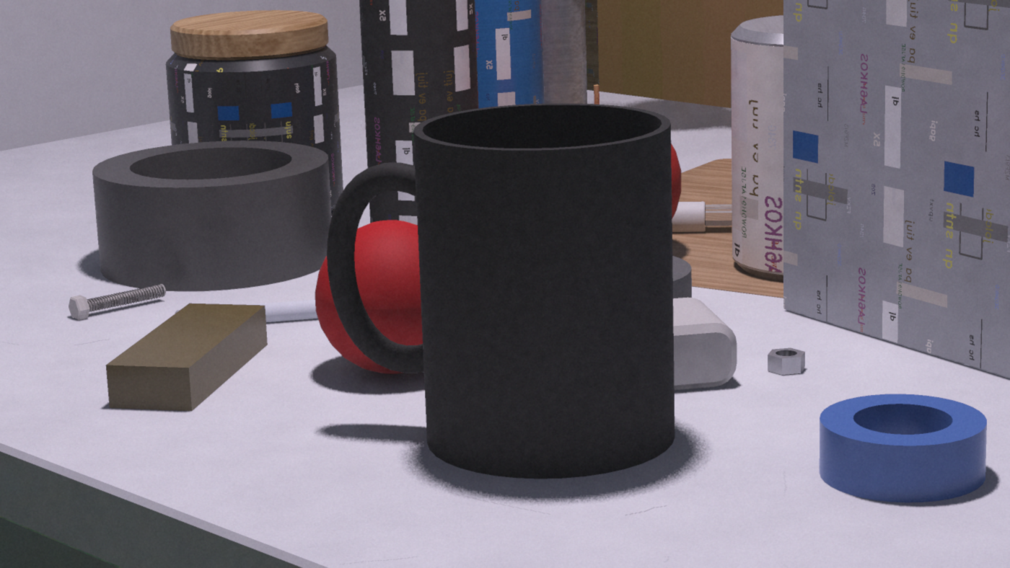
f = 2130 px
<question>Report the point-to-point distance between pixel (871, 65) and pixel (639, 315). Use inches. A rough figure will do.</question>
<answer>7 in</answer>
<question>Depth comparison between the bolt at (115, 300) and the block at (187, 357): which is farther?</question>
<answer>The bolt</answer>
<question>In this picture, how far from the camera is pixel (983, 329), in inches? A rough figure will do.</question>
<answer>31 in</answer>
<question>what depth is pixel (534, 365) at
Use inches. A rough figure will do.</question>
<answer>27 in</answer>
